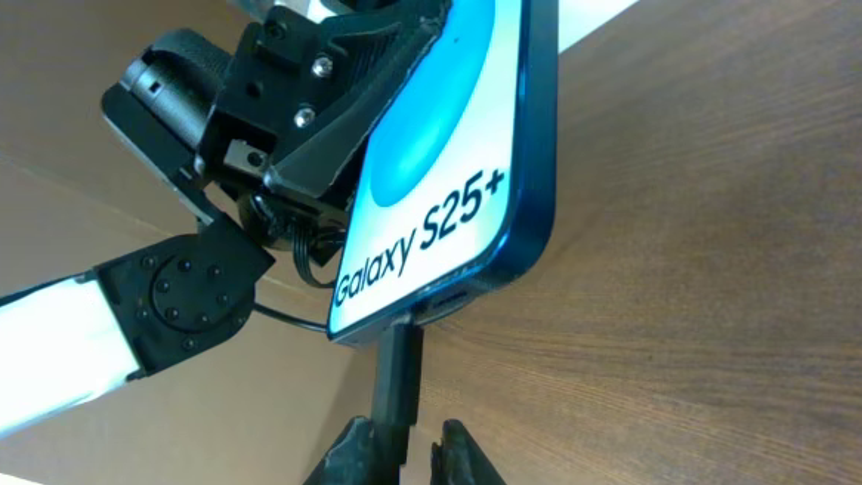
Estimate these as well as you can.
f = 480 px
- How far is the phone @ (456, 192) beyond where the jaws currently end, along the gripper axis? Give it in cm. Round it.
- 1 centimeter.
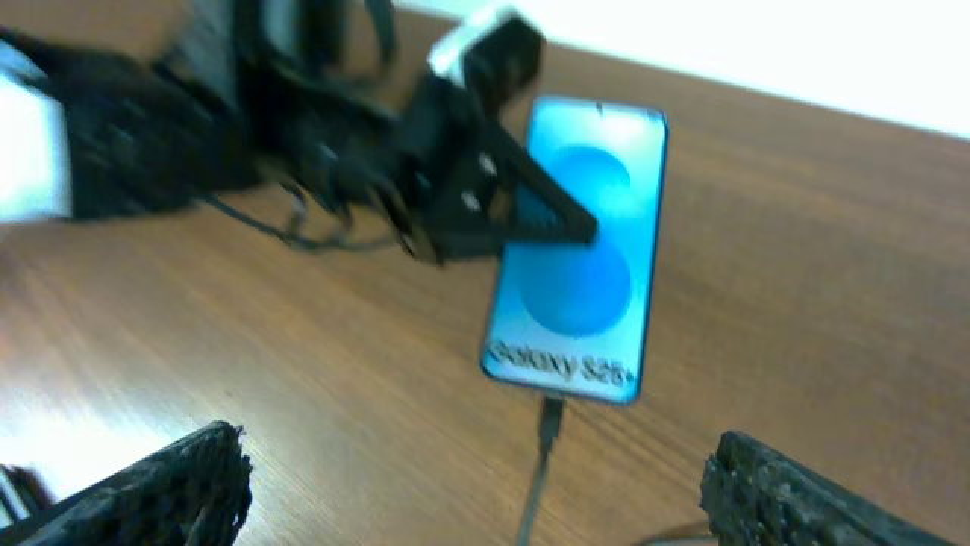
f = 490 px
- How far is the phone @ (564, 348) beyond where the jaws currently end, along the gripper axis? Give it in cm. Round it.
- 12 centimeters.
